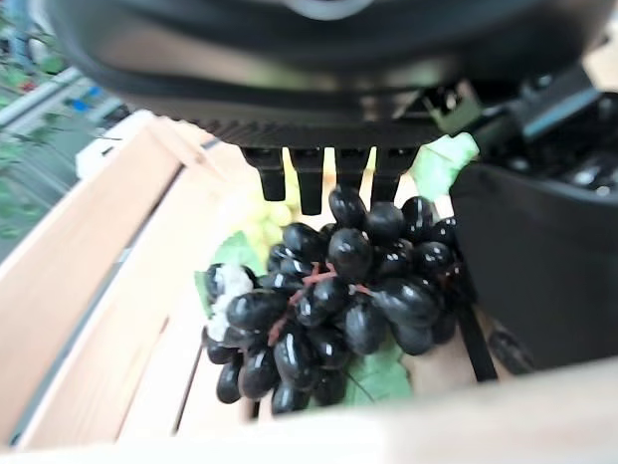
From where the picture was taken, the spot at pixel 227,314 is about five inches away.
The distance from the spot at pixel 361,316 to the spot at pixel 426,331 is one inch.
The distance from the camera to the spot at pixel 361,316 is five inches.
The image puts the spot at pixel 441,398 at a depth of three inches.
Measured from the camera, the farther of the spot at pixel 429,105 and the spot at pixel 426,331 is the spot at pixel 426,331.
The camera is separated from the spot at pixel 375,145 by three inches.
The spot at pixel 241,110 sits two inches from the camera.
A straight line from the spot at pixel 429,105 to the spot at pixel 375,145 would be one inch long.
